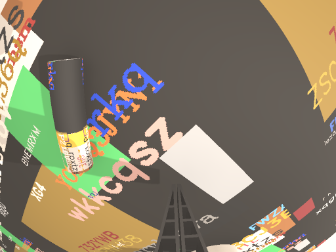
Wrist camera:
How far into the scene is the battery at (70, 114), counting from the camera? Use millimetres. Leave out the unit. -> 82
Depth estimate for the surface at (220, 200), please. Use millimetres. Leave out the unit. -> 136
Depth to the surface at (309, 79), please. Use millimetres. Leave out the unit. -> 94
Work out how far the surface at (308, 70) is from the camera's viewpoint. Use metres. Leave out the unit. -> 0.091
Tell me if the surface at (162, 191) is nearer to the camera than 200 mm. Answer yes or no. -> Yes
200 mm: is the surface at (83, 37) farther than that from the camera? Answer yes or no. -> No
